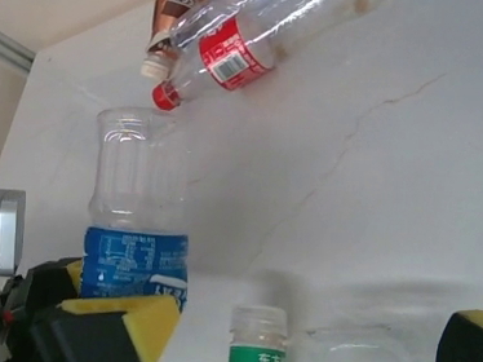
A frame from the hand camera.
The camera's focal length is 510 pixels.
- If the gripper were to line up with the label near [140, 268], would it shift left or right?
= left
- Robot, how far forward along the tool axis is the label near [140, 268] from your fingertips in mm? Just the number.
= 150
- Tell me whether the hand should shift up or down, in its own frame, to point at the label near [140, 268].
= down
